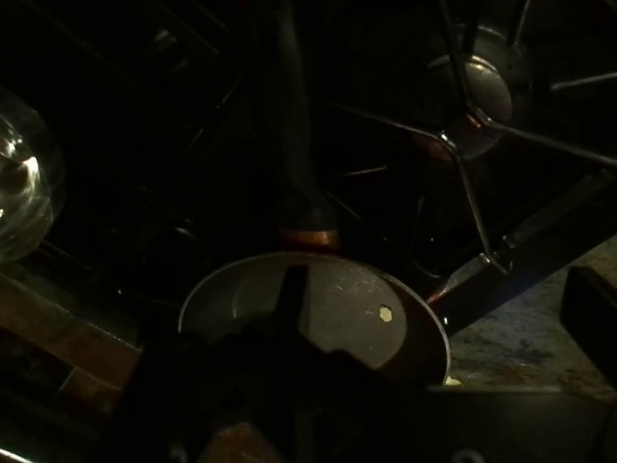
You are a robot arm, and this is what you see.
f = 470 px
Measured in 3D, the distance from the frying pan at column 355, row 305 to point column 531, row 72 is 20 cm.
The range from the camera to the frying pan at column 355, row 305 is 36 cm.
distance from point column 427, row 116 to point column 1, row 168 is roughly 26 cm
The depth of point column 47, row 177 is 28 cm.
